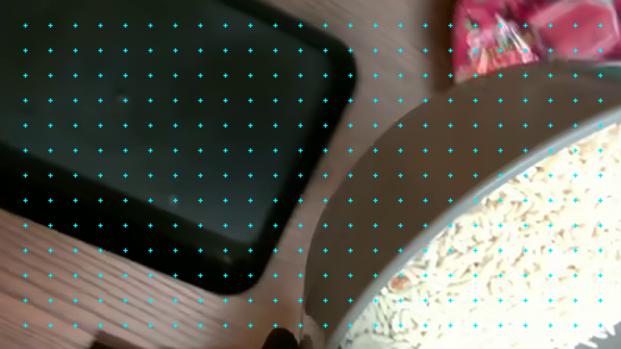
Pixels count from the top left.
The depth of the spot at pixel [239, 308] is thirty-eight centimetres.
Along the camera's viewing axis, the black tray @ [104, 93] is thirty-three centimetres out.
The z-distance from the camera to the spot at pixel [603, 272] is thirteen centimetres.
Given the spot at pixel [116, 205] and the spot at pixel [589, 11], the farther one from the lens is the spot at pixel [116, 205].
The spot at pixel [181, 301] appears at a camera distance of thirty-eight centimetres.
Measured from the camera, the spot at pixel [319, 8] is thirty-three centimetres away.
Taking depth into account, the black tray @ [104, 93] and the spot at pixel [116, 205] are eight centimetres apart.
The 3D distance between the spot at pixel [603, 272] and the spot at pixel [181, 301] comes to thirty-one centimetres.
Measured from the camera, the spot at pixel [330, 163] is thirty-six centimetres away.
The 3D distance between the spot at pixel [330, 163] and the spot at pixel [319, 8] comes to eleven centimetres.
